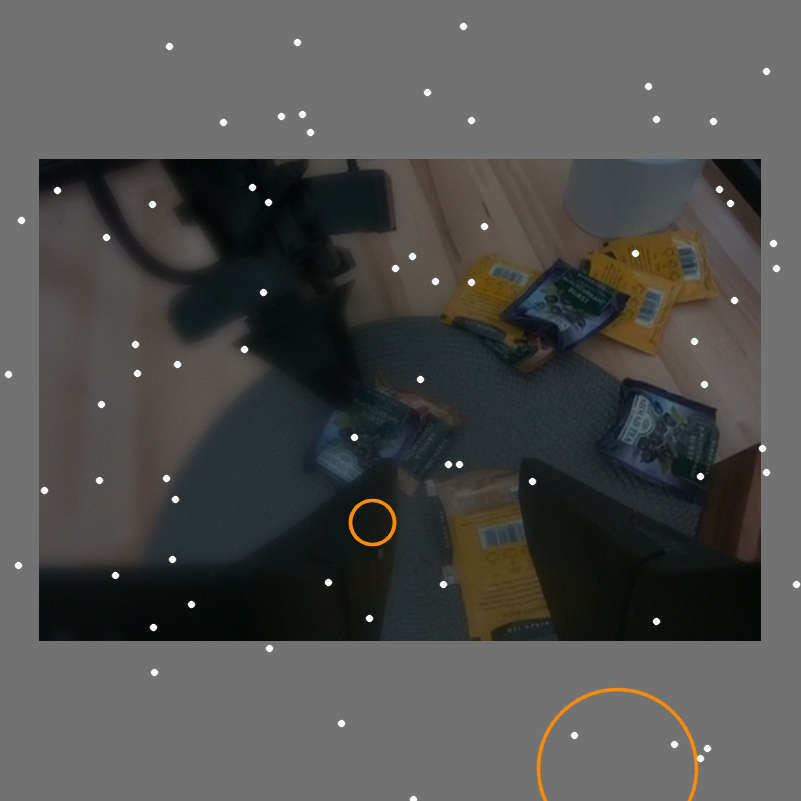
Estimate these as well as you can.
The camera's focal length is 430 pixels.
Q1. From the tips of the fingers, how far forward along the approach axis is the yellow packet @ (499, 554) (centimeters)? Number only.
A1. 11.3

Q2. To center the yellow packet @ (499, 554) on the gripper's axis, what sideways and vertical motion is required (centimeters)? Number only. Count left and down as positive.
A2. [-3.6, 11.9]

